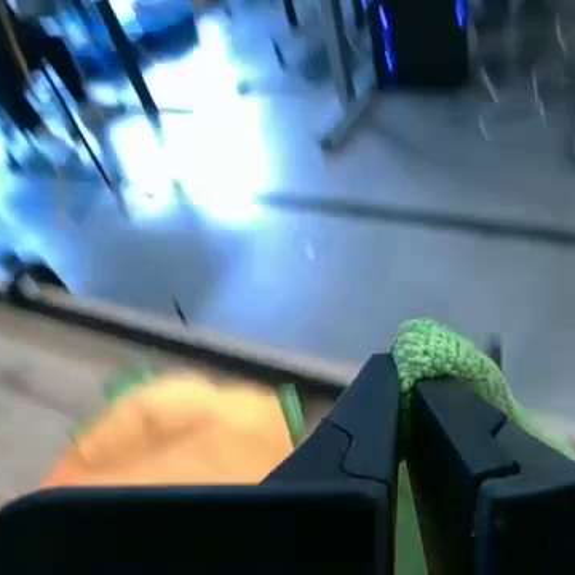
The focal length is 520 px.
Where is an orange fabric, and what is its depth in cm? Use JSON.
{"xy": [192, 432], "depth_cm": 44.2}
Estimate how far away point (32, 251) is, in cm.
239.8
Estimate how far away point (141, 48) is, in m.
3.74
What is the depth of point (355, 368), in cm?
53.0
